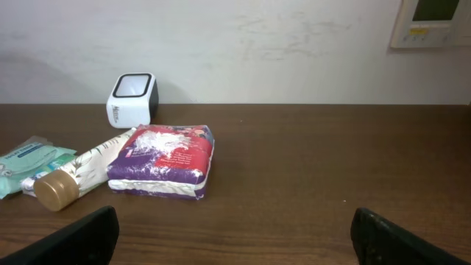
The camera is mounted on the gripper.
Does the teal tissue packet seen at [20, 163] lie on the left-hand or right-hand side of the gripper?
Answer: left
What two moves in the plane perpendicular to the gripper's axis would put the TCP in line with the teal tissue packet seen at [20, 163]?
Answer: 30.7 cm to the left / 11.1 cm down
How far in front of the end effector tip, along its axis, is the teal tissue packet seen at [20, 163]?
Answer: around 21.6 cm
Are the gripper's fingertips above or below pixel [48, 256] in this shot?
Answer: above
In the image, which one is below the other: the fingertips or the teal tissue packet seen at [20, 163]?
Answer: the fingertips
